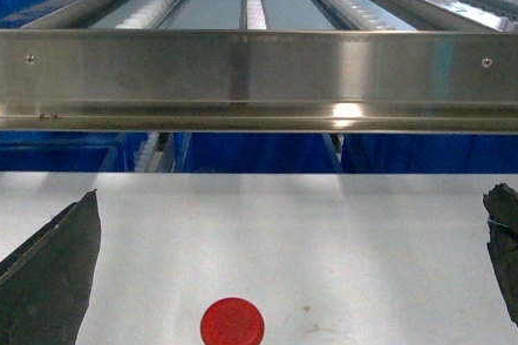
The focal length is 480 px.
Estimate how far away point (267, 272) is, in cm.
40.5
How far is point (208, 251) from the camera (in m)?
0.42
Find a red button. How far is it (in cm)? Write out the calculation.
Pixel: (231, 322)
Edge pixels: (200, 327), (264, 327)
Size in the image = 264 - 200 = 64 px
True size ≈ 3.7 cm
Distance from the camera = focal length × true size / size in the image = 480 × 3.7 / 64 = 27.8 cm
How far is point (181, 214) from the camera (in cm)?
46.8
